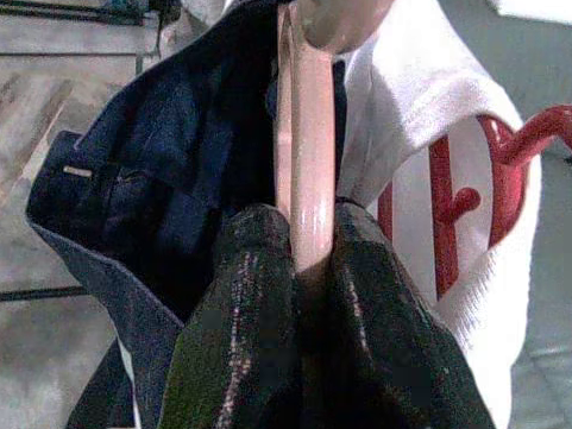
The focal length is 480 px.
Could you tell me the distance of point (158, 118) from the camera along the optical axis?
6.44 inches

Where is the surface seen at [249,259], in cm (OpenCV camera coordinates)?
(-0.5, 0.7, 7.1)

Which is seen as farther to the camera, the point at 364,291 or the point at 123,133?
the point at 123,133

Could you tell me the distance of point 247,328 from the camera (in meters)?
0.061

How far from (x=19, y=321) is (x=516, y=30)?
86.9 centimetres

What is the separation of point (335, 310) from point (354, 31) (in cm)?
4.2

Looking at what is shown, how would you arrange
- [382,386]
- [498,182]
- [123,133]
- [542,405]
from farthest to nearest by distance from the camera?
1. [542,405]
2. [123,133]
3. [498,182]
4. [382,386]

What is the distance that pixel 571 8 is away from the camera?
64.5 centimetres

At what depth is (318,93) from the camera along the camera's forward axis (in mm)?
81

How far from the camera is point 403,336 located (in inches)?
2.50

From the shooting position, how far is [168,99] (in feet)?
0.526

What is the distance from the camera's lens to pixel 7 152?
0.931 m

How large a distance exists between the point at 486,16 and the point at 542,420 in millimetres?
501

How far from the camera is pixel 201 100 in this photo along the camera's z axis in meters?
0.162

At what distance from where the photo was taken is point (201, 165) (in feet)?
0.579

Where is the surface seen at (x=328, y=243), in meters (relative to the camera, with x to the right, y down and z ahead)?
(0.007, 0.004, 0.078)

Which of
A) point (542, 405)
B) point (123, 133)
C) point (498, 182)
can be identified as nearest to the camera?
point (498, 182)

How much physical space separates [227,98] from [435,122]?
0.237ft

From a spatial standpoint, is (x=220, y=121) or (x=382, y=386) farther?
(x=220, y=121)

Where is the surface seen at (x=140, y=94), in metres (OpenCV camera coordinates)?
(-0.049, -0.040, 0.159)

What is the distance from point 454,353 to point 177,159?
0.130m

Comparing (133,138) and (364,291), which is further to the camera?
(133,138)
